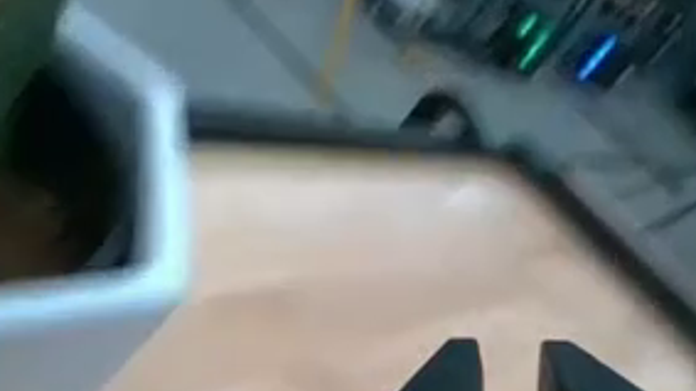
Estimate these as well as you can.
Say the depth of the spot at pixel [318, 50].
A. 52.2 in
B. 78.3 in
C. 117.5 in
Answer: C
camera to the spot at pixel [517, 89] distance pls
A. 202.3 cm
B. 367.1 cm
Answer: B
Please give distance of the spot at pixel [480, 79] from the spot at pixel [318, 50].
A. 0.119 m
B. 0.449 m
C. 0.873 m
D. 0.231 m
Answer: C
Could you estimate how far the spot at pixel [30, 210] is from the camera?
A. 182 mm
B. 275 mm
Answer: A
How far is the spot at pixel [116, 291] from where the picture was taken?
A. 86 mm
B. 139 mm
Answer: B
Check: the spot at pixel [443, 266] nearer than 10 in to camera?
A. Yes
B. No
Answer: B
